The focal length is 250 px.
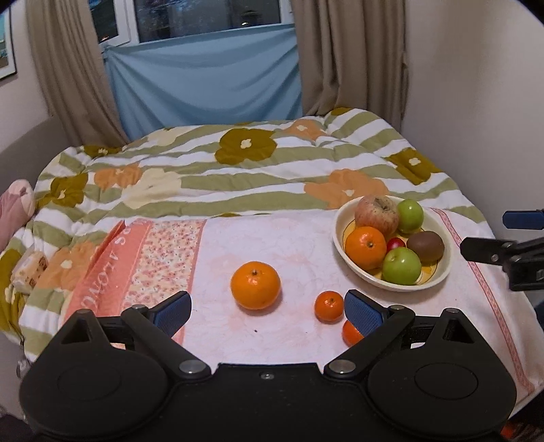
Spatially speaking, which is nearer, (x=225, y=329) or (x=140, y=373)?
(x=140, y=373)

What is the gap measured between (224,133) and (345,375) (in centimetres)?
113.6

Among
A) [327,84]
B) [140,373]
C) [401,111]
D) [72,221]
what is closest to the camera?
[140,373]

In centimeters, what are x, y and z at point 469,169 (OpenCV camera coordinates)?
(89.9, -29.7, 83.1)

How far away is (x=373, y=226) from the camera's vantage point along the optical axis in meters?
0.337

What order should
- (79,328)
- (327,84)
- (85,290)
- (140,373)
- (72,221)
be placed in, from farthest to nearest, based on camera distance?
(327,84)
(72,221)
(85,290)
(79,328)
(140,373)

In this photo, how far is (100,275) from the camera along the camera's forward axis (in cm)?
33.5

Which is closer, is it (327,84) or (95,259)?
(95,259)

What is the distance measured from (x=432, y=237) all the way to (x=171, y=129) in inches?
50.24

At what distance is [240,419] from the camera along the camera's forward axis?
0.143 ft

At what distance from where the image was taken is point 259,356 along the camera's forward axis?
10.56 inches

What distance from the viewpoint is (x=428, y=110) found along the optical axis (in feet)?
3.303

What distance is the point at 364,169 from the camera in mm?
834

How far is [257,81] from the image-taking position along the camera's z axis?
4.271ft

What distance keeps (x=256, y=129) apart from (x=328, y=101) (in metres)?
0.452

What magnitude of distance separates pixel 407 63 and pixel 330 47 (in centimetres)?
49.7

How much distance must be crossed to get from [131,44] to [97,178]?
90.7 centimetres

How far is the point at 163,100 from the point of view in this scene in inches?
51.14

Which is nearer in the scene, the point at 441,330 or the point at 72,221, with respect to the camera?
the point at 441,330

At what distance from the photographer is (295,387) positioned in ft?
0.179

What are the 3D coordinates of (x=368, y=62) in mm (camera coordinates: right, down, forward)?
(557, -953, 1071)

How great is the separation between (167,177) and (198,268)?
2.153 ft

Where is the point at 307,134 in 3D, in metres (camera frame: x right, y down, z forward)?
(0.187, -0.471, 1.096)
